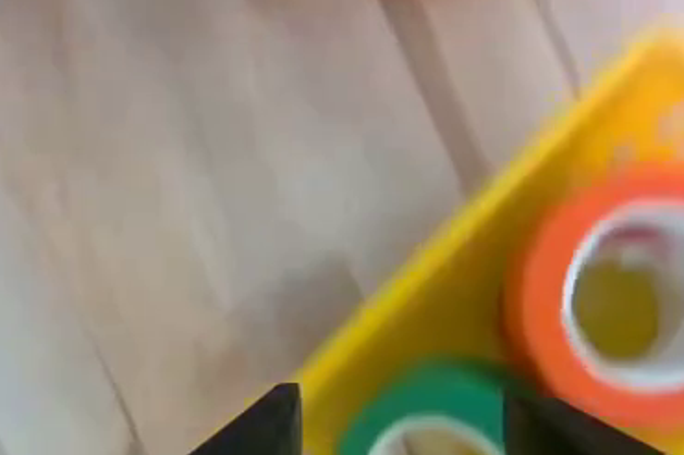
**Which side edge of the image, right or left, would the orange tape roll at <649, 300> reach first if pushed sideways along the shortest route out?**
right

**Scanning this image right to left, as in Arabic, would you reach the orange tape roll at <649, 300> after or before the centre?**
before

